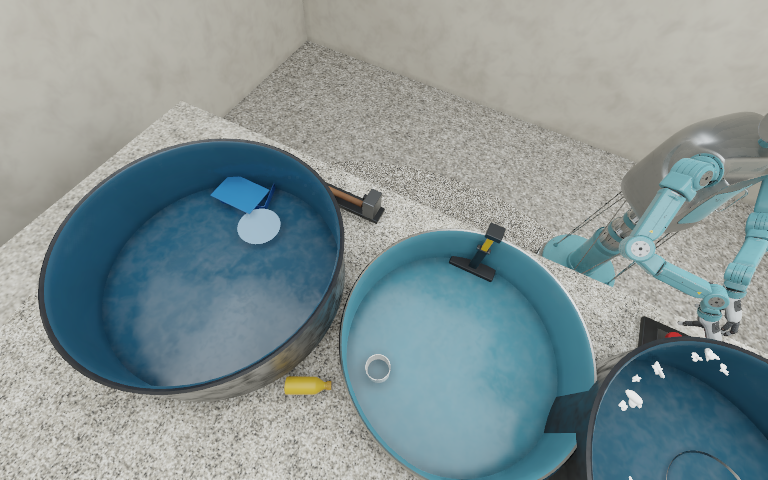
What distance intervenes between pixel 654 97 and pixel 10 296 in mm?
3848

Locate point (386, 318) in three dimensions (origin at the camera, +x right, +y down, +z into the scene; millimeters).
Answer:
(10, 314, 1390)

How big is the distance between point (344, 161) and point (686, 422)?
2434mm

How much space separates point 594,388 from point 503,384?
30.8 centimetres

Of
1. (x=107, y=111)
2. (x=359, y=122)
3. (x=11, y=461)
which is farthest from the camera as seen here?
(x=359, y=122)

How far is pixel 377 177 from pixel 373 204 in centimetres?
123.5

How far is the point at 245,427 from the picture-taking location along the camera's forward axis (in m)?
1.183

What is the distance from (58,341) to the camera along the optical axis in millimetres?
1004

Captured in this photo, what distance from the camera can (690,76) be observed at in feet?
7.720

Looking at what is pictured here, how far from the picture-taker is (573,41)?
2.497 meters

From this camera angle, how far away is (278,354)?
1051 millimetres

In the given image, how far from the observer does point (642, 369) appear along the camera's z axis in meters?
1.353

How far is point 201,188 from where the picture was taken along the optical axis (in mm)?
1606

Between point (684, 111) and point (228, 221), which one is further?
point (684, 111)

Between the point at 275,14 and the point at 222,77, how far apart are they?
771 mm

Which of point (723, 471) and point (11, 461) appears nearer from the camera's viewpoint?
point (11, 461)

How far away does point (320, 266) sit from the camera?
1472 millimetres

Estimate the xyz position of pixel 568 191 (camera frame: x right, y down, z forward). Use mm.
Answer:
(1475, -388, 2773)

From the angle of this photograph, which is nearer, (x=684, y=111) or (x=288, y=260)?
(x=288, y=260)

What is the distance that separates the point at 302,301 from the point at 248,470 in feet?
1.897

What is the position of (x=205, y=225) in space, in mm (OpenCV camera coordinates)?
(-787, -64, 1530)

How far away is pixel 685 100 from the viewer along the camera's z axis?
2.474 metres

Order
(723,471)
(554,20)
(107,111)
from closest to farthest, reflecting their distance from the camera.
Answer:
(723,471) < (107,111) < (554,20)
